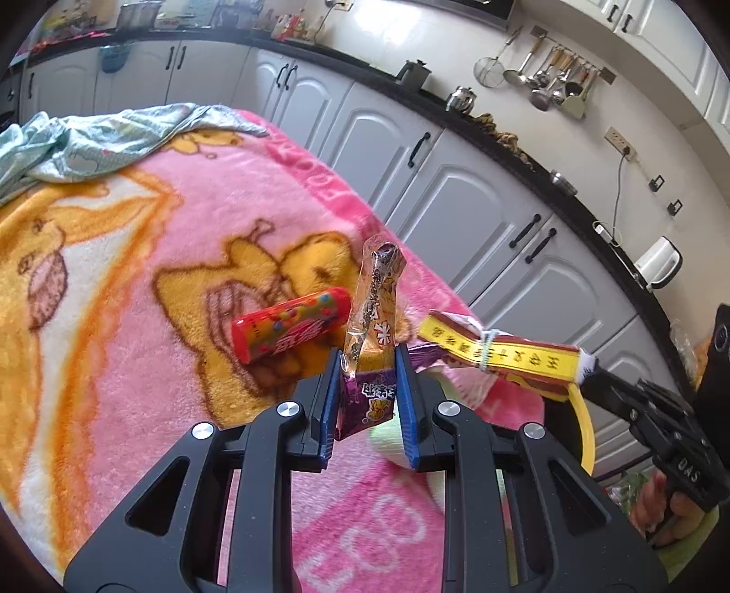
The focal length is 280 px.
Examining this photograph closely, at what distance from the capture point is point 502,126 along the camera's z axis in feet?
3.342

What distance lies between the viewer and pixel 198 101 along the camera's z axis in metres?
1.062

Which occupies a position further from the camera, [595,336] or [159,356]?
[595,336]

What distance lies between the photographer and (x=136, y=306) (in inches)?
6.15

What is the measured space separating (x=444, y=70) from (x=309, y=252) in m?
1.395

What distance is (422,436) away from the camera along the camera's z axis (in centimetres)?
7.0

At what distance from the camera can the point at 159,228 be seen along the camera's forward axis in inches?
8.21

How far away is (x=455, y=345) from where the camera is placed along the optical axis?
0.635ft

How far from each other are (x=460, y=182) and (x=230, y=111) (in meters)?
0.631

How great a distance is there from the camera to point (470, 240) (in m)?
0.789

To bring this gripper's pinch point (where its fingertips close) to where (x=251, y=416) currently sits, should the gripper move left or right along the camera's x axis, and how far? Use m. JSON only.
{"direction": "left", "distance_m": 0.071}

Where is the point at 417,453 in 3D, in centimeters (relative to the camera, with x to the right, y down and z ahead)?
(1.4, 4.3, 6.5)

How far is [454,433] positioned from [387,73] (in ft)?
5.470

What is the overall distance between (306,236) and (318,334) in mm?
131

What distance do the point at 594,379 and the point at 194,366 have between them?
0.795 ft

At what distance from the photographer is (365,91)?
79.7 centimetres

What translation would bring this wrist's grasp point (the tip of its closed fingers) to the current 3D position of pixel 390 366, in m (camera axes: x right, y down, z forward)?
(0.010, -0.005, -0.023)

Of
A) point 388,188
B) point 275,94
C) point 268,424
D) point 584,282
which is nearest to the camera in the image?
point 268,424

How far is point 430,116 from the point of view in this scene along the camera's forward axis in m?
0.704

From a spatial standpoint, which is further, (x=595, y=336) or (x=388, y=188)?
(x=388, y=188)

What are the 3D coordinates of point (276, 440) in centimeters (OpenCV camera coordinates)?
(-2.3, 4.0, 6.4)

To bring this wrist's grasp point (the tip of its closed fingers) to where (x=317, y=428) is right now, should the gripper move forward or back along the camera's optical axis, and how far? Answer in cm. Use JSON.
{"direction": "back", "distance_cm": 5.8}

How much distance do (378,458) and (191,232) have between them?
24.8 centimetres

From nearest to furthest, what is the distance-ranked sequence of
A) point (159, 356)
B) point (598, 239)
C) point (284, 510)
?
point (284, 510) < point (159, 356) < point (598, 239)

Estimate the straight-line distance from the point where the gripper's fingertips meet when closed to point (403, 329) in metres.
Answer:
0.145

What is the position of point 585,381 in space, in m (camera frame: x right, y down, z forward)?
(0.121, 0.050, 0.113)

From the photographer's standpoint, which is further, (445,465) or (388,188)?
(388,188)
